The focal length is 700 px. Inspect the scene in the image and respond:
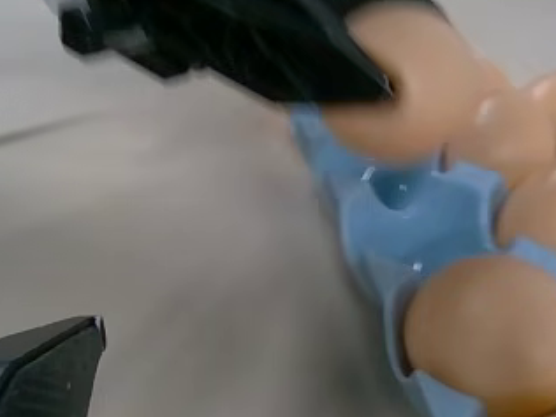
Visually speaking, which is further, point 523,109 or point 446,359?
point 523,109

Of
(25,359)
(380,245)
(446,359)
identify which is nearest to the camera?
(25,359)

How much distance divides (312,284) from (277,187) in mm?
65

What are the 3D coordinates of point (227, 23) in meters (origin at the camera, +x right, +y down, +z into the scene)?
(-0.012, -0.044, 0.172)

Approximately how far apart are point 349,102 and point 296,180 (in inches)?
5.46

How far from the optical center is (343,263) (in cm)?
25.9

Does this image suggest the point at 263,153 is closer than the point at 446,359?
No

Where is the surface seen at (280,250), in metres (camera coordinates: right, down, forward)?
(0.001, 0.016, 0.261)

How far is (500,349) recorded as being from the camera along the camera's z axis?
0.157m

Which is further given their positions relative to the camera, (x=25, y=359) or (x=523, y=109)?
(x=523, y=109)

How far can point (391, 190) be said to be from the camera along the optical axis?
0.782ft

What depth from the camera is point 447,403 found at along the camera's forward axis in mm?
152

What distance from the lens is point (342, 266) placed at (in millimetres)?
258

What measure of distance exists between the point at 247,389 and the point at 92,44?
0.105 meters

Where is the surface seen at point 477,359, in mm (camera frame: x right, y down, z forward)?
(47, 36, 159)

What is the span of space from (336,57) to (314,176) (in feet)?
0.478

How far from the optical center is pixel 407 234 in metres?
0.227

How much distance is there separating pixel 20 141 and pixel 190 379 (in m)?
0.157

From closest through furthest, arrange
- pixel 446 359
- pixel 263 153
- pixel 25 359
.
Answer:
pixel 25 359, pixel 446 359, pixel 263 153

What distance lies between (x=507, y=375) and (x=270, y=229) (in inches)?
5.22

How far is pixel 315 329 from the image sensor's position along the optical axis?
0.225 m

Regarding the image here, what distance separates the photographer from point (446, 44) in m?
0.177

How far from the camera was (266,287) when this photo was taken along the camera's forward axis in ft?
0.790
